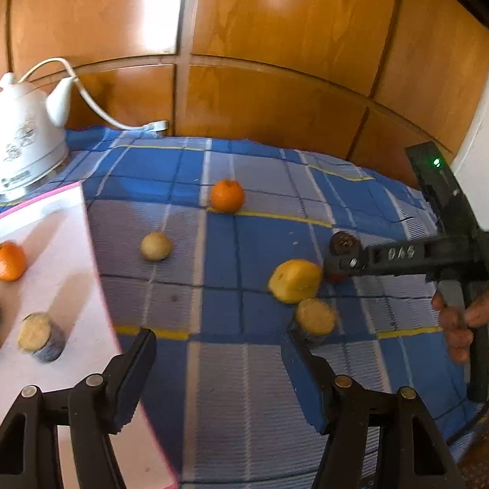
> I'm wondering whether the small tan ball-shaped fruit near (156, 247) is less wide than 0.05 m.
yep
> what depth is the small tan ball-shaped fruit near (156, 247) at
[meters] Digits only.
0.203
